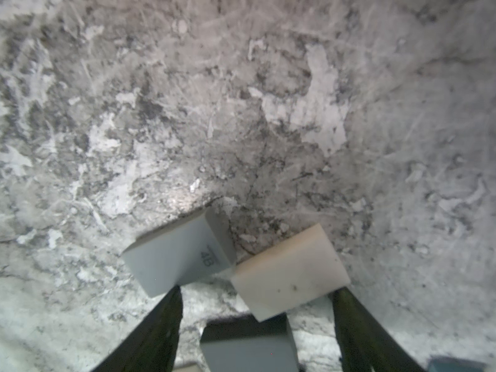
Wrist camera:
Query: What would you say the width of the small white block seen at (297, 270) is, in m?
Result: Probably around 0.026m.
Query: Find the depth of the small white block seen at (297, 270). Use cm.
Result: 8.5cm, roughly.
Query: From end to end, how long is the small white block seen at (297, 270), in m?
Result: About 0.044m, I think.
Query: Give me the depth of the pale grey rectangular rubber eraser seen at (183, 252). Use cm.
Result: About 8.8cm from the camera.
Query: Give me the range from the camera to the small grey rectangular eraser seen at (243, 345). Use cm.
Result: Roughly 9.9cm.
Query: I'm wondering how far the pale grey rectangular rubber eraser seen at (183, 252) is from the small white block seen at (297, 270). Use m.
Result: About 0.048m, straight-line.
